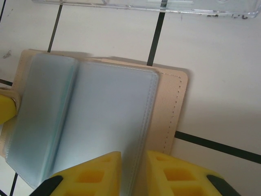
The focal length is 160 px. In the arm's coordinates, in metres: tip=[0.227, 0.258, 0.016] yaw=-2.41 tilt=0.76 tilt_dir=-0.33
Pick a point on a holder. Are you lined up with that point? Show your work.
Holder: at (110, 118)
Going straight down, the gripper lands at: (135, 158)
Error right in the image ≈ -0.016 m
Error up in the image ≈ 0.024 m
Image right, in the arm's axes = (cos(yaw), sin(yaw)) = (cos(-2.41), sin(-2.41)) = (-0.744, -0.668)
Image up, in the arm's axes = (-sin(yaw), cos(yaw)) = (0.668, -0.744)
Move = error right × image right + error up × image up = -0.016 × (-0.744, -0.668) + 0.024 × (0.668, -0.744) = (0.028, -0.007) m
Target = tip + move = (0.227, 0.258) + (0.028, -0.007) = (0.255, 0.251) m
Length of the move = √(0.028² + (-0.007)²) = 0.029 m
Lined up (within 0.02 m)? 0.029 ≥ 0.02, so no
